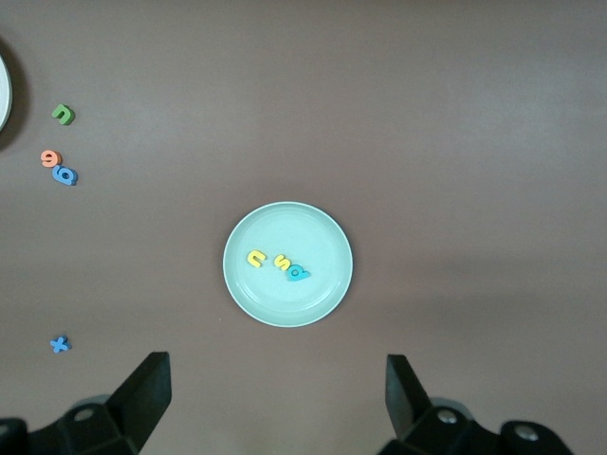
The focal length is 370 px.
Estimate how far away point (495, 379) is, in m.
0.616
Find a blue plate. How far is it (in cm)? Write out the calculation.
Pixel: (298, 231)
Endpoints: (223, 264), (352, 264)
Apparent size = 352 − 223 = 129 px
Real size ≈ 19.9 cm
Distance from the camera = focal length × real size / apparent size = 370 × 19.9 / 129 = 57.1 cm
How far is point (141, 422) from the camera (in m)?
0.124
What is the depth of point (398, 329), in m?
0.604
